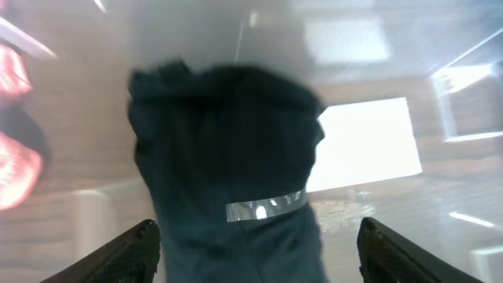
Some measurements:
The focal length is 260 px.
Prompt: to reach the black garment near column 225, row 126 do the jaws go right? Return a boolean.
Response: false

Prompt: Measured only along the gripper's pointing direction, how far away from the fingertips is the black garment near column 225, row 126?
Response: Around 3.3 in to go.

